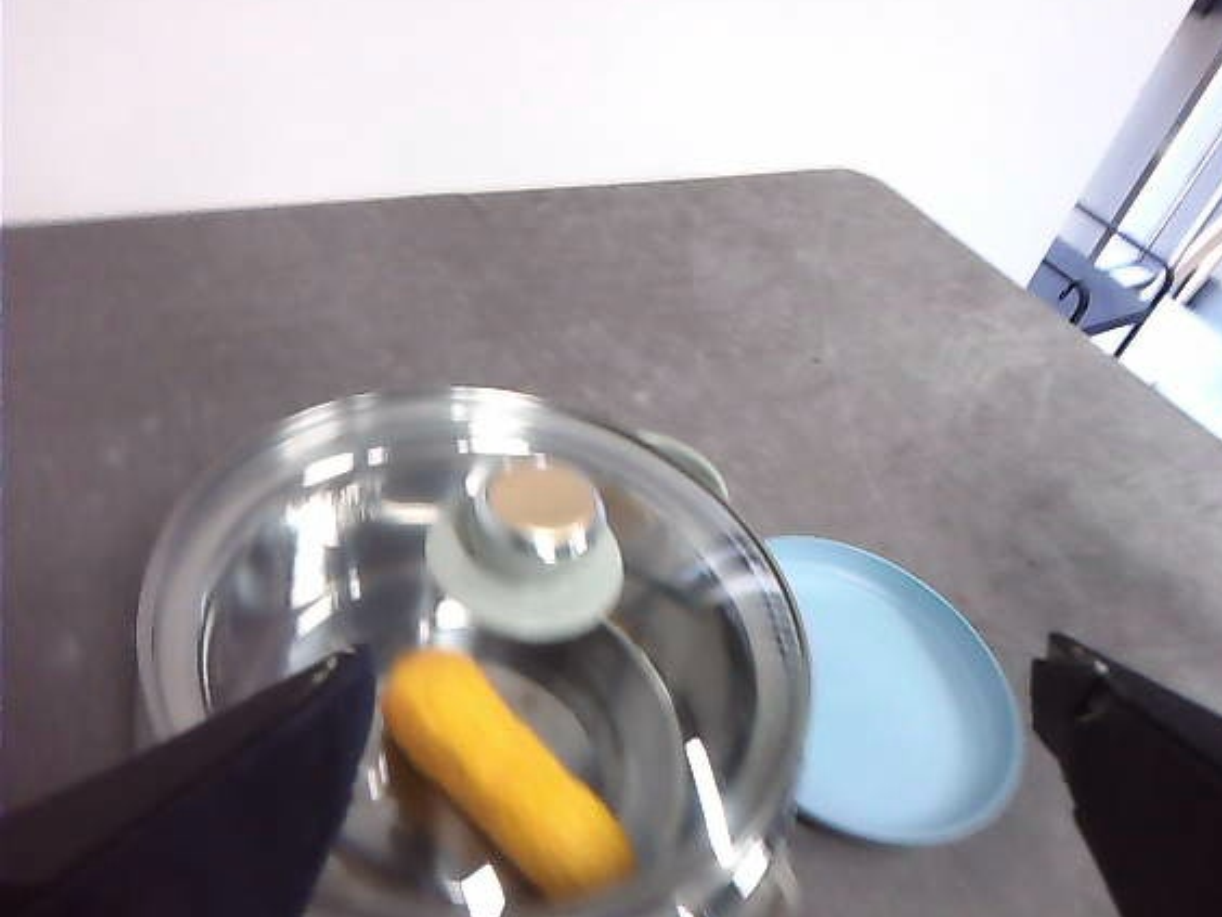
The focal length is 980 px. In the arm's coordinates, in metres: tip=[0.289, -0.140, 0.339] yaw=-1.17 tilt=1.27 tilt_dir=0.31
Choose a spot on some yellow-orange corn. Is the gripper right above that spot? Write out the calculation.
Yellow-orange corn: pixel (503, 770)
Spot straight below the gripper: below the picture
Gap right in the picture ≈ -0.017 m
Gap up in the picture ≈ 0.140 m
Picture right, in the arm's axes = (cos(yaw), sin(yaw)) = (cos(-1.17), sin(-1.17)) = (0.390, -0.921)
Picture up, in the arm's axes = (-sin(yaw), cos(yaw)) = (0.921, 0.390)
Move = gap right × picture right + gap up × picture up = -0.017 × (0.390, -0.921) + 0.140 × (0.921, 0.390) = (0.122, 0.070) m
New position = tip + move = (0.289, -0.140) + (0.122, 0.070) = (0.411, -0.070) m
Length of the move = √(0.122² + 0.070²) = 0.141 m
Lined up (within 0.02 m)? 0.141 ≥ 0.02, so no
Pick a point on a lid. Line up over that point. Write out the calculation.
Lid: pixel (653, 599)
Spot straight below the gripper: below the picture
Gap right in the picture ≈ 0.037 m
Gap up in the picture ≈ 0.242 m
Picture right, in the arm's axes = (cos(yaw), sin(yaw)) = (cos(-1.17), sin(-1.17)) = (0.390, -0.921)
Picture up, in the arm's axes = (-sin(yaw), cos(yaw)) = (0.921, 0.390)
Move = gap right × picture right + gap up × picture up = 0.037 × (0.390, -0.921) + 0.242 × (0.921, 0.390) = (0.237, 0.060) m
New position = tip + move = (0.289, -0.140) + (0.237, 0.060) = (0.526, -0.080) m
Length of the move = √(0.237² + 0.060²) = 0.244 m
Lined up before moving (within 0.02 m)? 0.244 ≥ 0.02, so no
